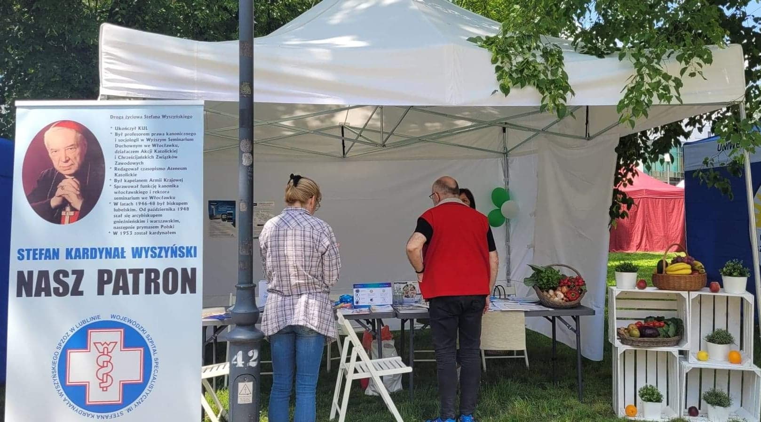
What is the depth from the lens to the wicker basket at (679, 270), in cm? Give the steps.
Opposite edges: (652, 276), (707, 276)
True size across the line of sight ≈ 33.7 cm
Size in the image = 707 - 652 = 55 px
Focal length ≈ 570 px
Distance = focal length × true size / size in the image = 570 × 33.7 / 55 = 349.3 cm
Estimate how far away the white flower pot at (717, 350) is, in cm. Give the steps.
Opposite edges: (705, 345), (731, 345)
True size across the line of sight ≈ 15.9 cm
Size in the image = 731 - 705 = 26 px
Distance = focal length × true size / size in the image = 570 × 15.9 / 26 = 348.6 cm
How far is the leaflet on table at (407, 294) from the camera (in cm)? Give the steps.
Opposite edges: (392, 293), (421, 293)
True size across the line of sight ≈ 22.2 cm
Size in the image = 421 - 392 = 29 px
Distance = focal length × true size / size in the image = 570 × 22.2 / 29 = 436.3 cm
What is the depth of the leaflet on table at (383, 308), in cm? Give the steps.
Opposite edges: (369, 309), (393, 308)
True size across the line of sight ≈ 16.5 cm
Size in the image = √((393 - 369)² + (309 - 308)²) = 24 px
Distance = focal length × true size / size in the image = 570 × 16.5 / 24 = 391.9 cm
